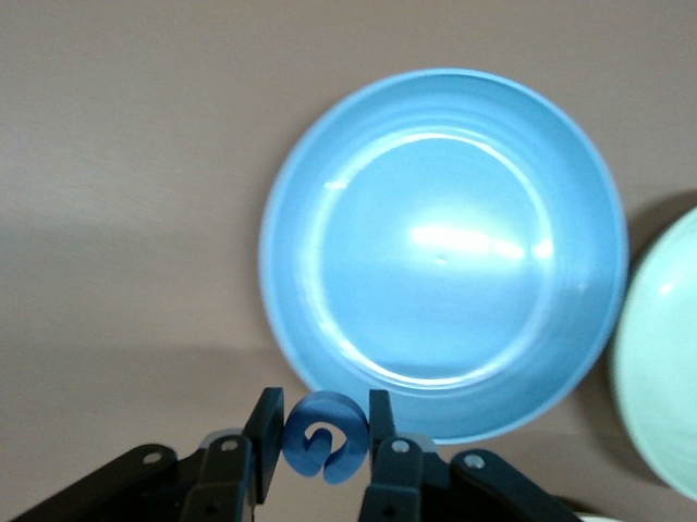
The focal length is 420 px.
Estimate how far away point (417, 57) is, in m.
0.239
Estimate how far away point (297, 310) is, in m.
0.225
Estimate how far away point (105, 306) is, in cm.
22.6
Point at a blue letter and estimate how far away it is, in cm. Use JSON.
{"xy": [320, 437], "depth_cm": 15.4}
